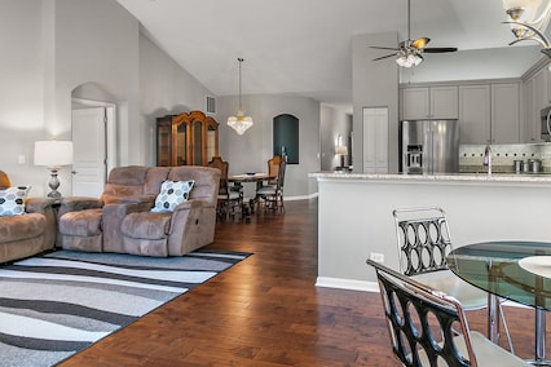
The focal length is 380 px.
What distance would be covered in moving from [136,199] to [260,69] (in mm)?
4066

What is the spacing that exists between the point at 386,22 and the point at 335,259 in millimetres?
4012

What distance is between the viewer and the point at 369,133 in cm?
604

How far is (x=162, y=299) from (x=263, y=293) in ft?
2.63

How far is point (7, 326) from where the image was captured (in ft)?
9.65

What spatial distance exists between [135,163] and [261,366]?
5.38 meters

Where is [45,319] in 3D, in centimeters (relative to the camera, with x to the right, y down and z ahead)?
(-158, 94, 301)

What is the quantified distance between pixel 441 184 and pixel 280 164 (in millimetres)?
4865

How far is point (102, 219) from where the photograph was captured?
4686 millimetres

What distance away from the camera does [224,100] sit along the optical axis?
9.65 m

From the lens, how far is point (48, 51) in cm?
544

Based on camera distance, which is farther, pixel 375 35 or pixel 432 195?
pixel 375 35

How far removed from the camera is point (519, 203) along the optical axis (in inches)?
108

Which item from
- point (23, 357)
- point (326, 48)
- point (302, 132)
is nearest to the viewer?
point (23, 357)

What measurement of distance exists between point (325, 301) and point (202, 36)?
18.5ft

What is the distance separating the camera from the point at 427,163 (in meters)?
5.81

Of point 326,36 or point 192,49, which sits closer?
point 326,36

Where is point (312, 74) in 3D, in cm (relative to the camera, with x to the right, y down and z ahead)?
(79, -228, 769)

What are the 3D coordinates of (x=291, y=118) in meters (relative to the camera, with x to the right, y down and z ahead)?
(0.44, -1.65, 9.43)

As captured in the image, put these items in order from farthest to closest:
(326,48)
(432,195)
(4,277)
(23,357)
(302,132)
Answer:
(302,132) → (326,48) → (4,277) → (432,195) → (23,357)

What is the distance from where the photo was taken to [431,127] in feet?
18.9

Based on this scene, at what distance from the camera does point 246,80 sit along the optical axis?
339 inches
